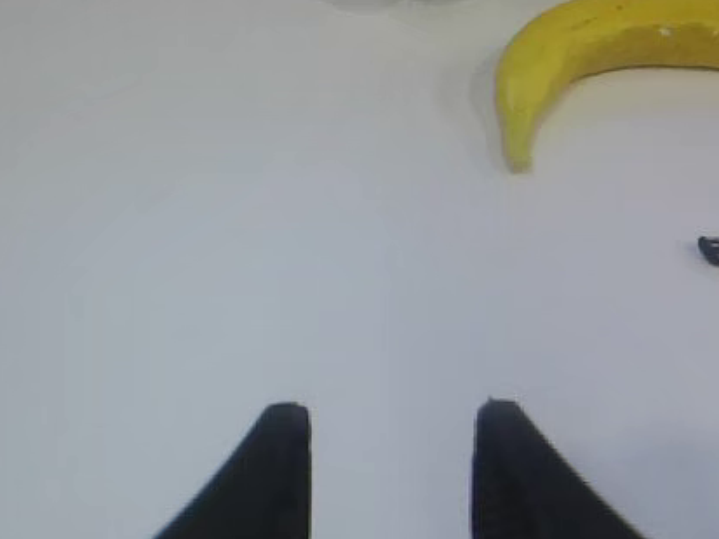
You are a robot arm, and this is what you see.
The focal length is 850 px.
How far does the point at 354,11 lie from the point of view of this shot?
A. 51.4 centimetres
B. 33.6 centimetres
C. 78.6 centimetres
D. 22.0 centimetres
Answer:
A. 51.4 centimetres
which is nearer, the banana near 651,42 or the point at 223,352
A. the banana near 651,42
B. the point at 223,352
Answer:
B. the point at 223,352
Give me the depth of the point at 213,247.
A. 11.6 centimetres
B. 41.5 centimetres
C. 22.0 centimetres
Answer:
B. 41.5 centimetres
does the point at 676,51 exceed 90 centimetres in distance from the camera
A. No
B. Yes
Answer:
A. No
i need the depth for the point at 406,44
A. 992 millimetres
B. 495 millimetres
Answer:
B. 495 millimetres
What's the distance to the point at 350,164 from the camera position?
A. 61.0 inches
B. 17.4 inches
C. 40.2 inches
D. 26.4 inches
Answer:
B. 17.4 inches
